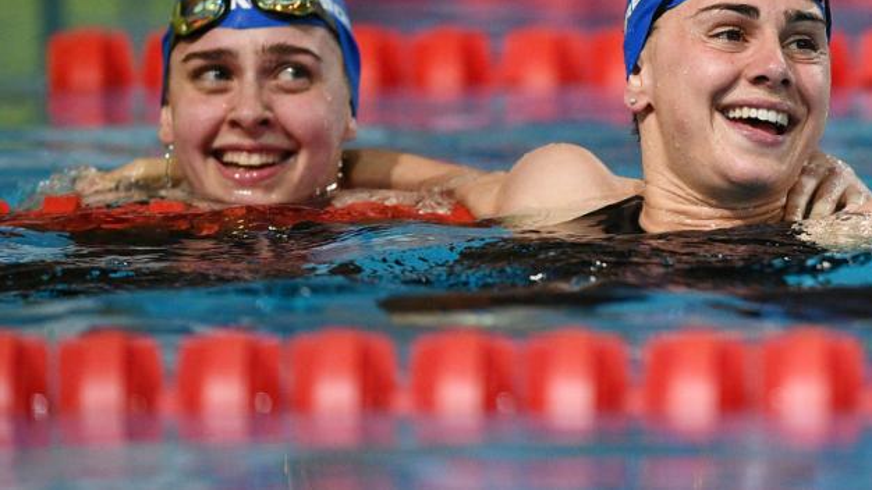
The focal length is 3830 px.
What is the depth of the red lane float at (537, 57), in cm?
1607.8
